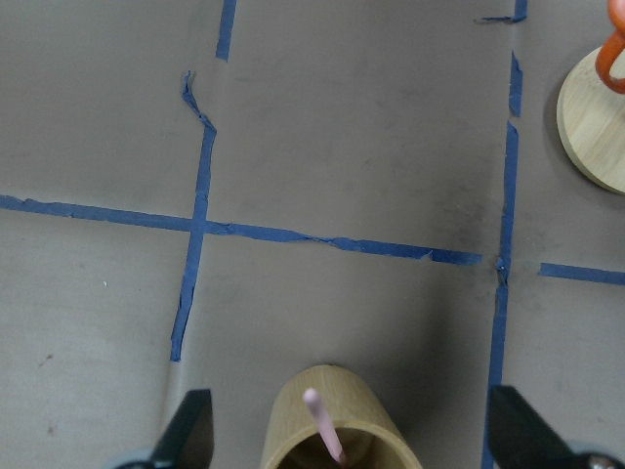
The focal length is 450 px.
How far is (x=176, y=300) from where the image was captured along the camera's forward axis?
33.9 centimetres

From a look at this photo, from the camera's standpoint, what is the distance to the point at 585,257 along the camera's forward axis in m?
0.35

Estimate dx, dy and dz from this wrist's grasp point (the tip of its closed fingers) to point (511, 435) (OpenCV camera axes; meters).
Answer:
(0.044, -0.002, -0.031)

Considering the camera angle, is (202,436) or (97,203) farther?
(97,203)

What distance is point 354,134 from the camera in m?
0.36

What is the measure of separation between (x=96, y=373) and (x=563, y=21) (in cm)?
46.2

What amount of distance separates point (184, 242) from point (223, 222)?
33mm

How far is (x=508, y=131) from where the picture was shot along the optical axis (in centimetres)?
36.1

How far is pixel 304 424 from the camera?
0.22 m

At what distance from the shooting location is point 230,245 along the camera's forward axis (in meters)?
0.34

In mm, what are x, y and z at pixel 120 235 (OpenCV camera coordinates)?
(-150, 3, 343)

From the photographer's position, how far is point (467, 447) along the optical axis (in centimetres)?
33.5

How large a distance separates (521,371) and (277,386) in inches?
7.29

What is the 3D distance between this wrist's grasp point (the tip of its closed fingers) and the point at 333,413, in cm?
6.9

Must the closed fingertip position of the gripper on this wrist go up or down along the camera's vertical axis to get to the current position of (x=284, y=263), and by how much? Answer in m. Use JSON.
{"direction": "up", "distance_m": 0.036}

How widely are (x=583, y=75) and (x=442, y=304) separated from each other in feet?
0.70

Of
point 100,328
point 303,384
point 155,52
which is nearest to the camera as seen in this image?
point 303,384

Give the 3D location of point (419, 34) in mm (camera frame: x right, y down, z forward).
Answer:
(82, -160, 366)

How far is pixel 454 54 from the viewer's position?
36.5 centimetres

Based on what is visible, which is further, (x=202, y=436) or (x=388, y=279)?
(x=388, y=279)

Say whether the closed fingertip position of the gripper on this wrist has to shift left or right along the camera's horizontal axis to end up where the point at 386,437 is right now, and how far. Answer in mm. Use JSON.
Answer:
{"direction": "right", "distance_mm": 21}

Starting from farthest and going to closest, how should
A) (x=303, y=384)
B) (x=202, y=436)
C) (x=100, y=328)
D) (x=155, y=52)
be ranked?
(x=155, y=52) > (x=100, y=328) > (x=303, y=384) > (x=202, y=436)

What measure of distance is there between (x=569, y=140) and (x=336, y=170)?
183 mm

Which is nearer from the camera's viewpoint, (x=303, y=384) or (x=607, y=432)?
(x=303, y=384)

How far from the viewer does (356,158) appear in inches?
13.95

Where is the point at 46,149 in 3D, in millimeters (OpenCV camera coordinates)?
(-210, -64, 347)

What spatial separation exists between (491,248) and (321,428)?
0.696ft
